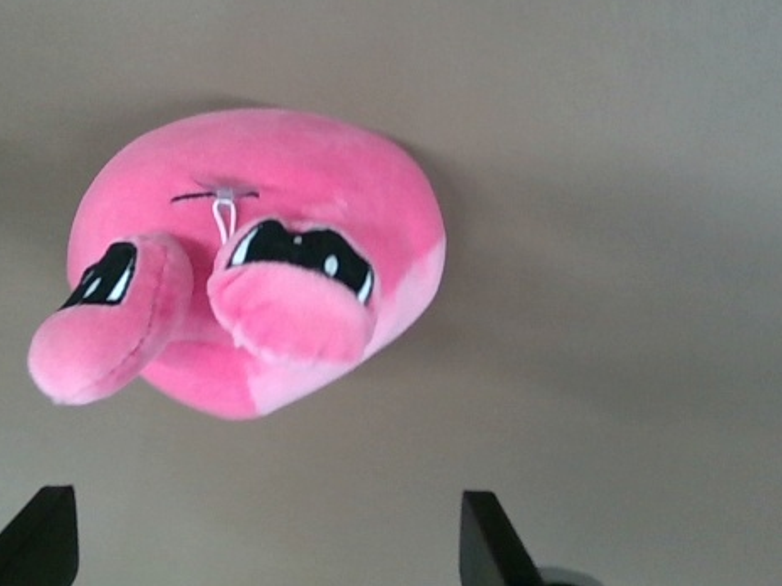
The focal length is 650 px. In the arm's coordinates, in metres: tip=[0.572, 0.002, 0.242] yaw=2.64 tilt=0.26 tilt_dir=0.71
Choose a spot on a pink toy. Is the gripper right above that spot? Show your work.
Pink toy: at (253, 248)
Where the gripper would land: (334, 222)
Gap right in the image ≈ -0.015 m
Gap up in the image ≈ 0.044 m (measured in the arm's xy plane; from this camera angle, the point appears below the landing spot)
Image right, in the arm's axes = (cos(yaw), sin(yaw)) = (cos(2.64), sin(2.64)) = (-0.877, 0.481)
Image up, in the arm's axes = (-sin(yaw), cos(yaw)) = (-0.481, -0.877)
Move = gap right × image right + gap up × image up = -0.015 × (-0.877, 0.481) + 0.044 × (-0.481, -0.877) = (-0.008, -0.046) m
Target = tip + move = (0.572, 0.002) + (-0.008, -0.046) = (0.564, -0.044) m
Distance to move = √((-0.008)² + (-0.046)²) = 0.047 m
Lined up (within 0.02 m)? 0.047 ≥ 0.02, so no
